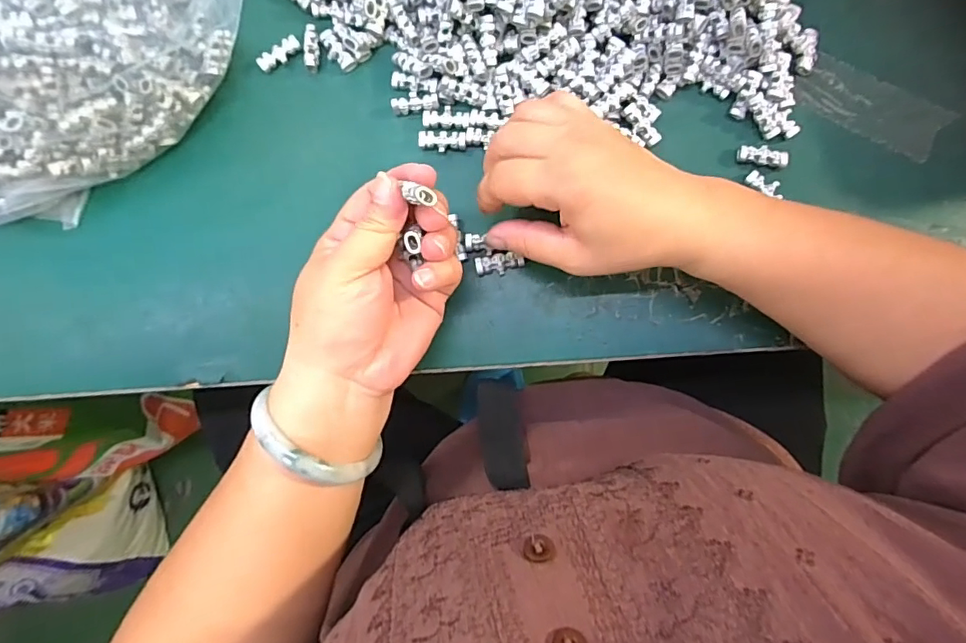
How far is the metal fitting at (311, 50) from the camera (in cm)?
33.6
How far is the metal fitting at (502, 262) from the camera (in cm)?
31.3
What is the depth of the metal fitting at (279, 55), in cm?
33.4
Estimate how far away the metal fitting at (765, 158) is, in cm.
32.5
